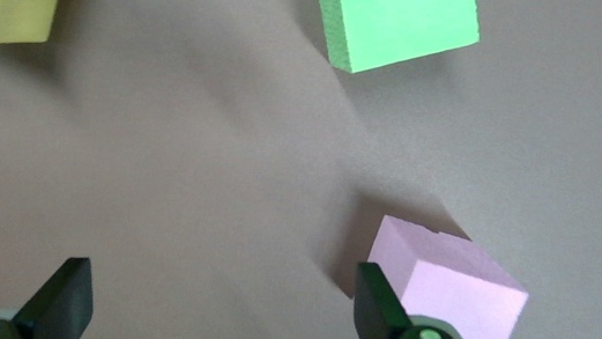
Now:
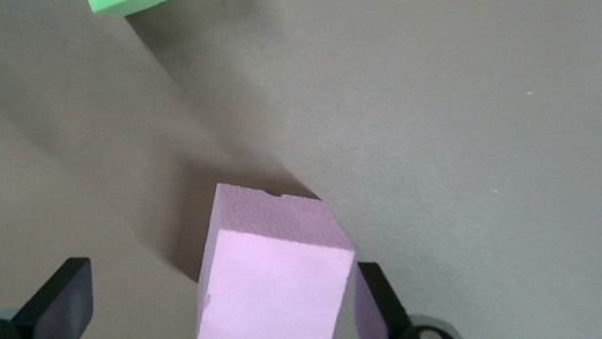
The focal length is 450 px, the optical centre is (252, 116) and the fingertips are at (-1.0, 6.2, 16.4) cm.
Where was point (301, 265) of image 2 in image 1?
[481, 299]
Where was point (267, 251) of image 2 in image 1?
[454, 282]
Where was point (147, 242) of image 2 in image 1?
[313, 256]
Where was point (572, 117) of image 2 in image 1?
out of view
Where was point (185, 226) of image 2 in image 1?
[349, 247]
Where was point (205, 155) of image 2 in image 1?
[377, 190]
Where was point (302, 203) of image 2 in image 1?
[459, 242]
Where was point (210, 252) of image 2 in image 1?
[397, 276]
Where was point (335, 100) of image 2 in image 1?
[499, 157]
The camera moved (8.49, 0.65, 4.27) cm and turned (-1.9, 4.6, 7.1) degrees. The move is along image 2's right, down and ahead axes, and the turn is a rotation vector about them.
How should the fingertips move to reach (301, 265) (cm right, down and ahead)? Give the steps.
Same point in image 1: (481, 299)
Lens distortion: small
Without the rotation = (481, 299) rotated by (1.9, -4.6, -7.1) degrees = (454, 249)
Parallax in x = 454 - 301 = 153 px
Pixels from centre = 454 - 252 = 202 px
Depth = (focal length · move right - pixels from centre · move ahead) / parallax = (450 · 8.49 - 202 · 4.27) / 153 = (3820.5 - 862.54) / 153 = 2957.96 / 153 = 19.3 cm
Right of the camera = (x - centre x) · depth / focal length = (301 - 252) · 19.3 / 450 = 2.1 cm
Down from the camera = (y - centre y) · depth / focal length = (265 - 116) · 19.3 / 450 = 6.4 cm
From the fingertips = (right, down, depth) - fingertips = (2.1, 6.4, 19.3) - (-1.0, 6.2, 16.4) = (3.1, 0.2, 2.9) cm
Between the fingers? no
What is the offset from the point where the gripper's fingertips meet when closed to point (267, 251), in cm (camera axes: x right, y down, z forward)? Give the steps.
Same point in image 1: (454, 282)
Lens distortion: small
Without the rotation = (454, 282) rotated by (1.9, -4.6, -7.1) degrees = (427, 237)
Parallax in x = 427 - 267 = 160 px
Pixels from centre = 427 - 252 = 175 px
Depth = (focal length · move right - pixels from centre · move ahead) / parallax = (450 · 8.49 - 175 · 4.27) / 160 = (3820.5 - 747.25) / 160 = 3073.25 / 160 = 19.2 cm
Right of the camera = (x - centre x) · depth / focal length = (267 - 252) · 19.2 / 450 = 0.6 cm
Down from the camera = (y - centre y) · depth / focal length = (251 - 116) · 19.2 / 450 = 5.8 cm
From the fingertips = (right, down, depth) - fingertips = (0.6, 5.8, 19.2) - (-1.0, 6.2, 16.4) = (1.6, -0.4, 2.8) cm
Between the fingers? no
